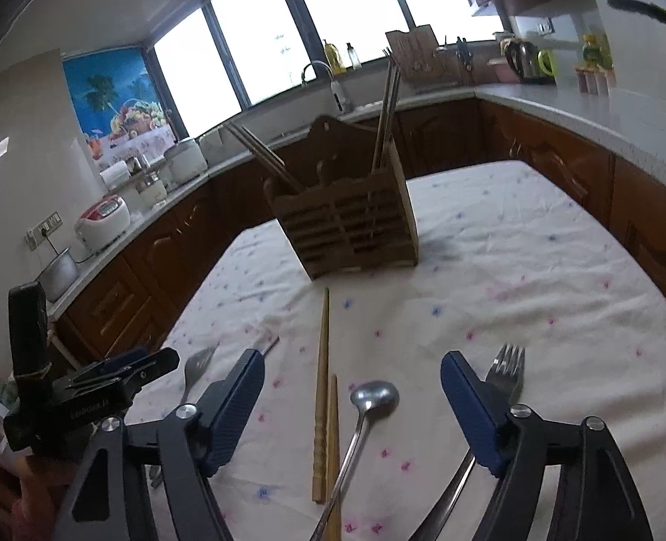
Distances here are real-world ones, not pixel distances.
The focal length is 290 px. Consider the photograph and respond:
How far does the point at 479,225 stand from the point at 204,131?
203.3 cm

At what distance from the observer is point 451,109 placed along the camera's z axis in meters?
0.899

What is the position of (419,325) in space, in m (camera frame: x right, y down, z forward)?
(0.070, 0.044, 0.223)

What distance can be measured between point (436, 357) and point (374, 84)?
1553 millimetres

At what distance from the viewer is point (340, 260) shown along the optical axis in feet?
1.025

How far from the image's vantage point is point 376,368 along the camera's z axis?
0.677 ft

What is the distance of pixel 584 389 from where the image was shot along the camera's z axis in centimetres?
11.8

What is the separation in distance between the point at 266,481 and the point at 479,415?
163mm

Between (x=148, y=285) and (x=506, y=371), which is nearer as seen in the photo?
(x=506, y=371)

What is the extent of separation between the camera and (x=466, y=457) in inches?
5.00

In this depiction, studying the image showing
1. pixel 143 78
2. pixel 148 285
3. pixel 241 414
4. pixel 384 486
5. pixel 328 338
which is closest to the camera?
pixel 241 414

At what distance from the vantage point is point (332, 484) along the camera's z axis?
0.467ft

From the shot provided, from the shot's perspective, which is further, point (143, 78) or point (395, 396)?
point (143, 78)

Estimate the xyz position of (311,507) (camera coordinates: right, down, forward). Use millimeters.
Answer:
(-16, 146, 134)

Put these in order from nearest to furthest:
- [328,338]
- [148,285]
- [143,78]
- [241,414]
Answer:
[241,414] → [328,338] → [148,285] → [143,78]

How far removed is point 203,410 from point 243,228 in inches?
57.78

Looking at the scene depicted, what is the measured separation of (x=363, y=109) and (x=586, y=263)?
3.926 feet

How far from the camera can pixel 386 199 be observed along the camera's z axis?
256mm

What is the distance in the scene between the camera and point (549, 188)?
0.305 metres

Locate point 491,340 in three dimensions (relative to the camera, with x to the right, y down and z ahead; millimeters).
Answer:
(115, 51, 183)

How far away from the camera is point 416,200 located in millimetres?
405

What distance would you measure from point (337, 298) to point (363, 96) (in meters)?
1.450

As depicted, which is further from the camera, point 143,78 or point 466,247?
point 143,78
